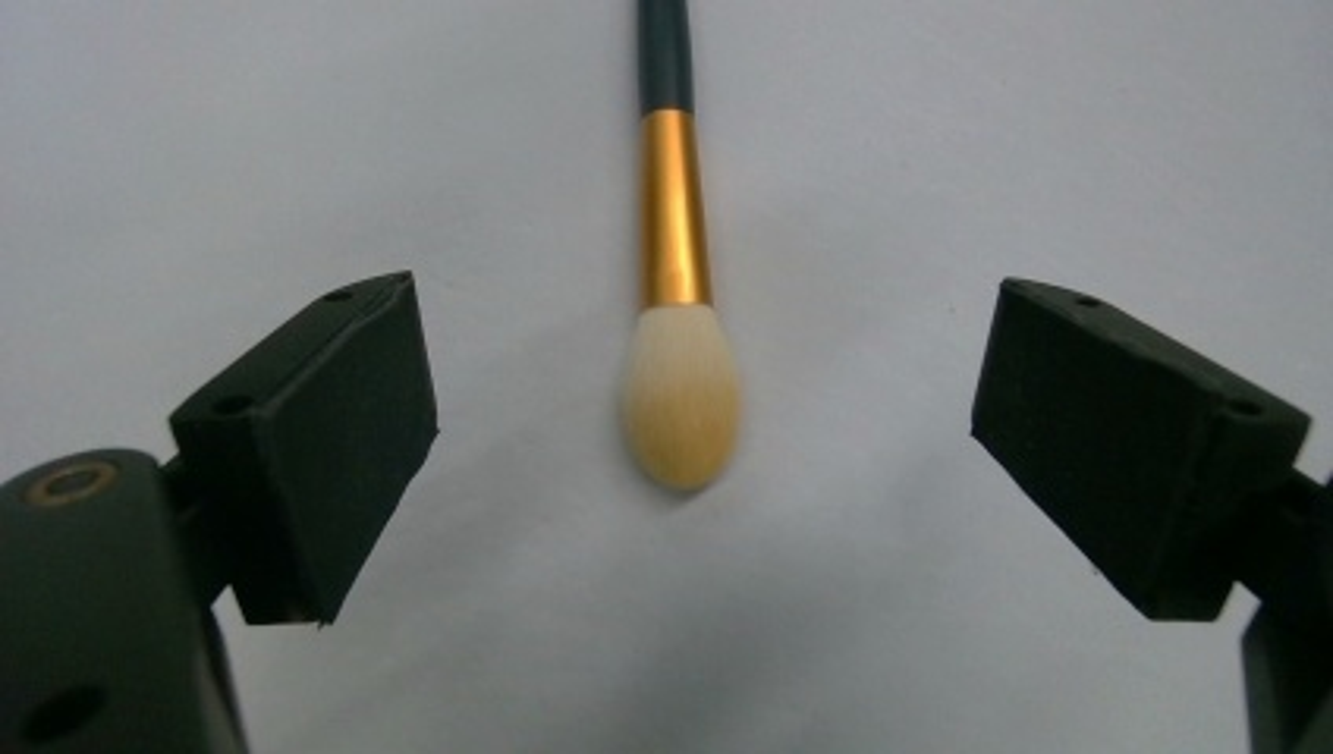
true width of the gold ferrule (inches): 0.5
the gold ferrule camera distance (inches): 5.7
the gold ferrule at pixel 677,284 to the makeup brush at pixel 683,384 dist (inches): 0.9
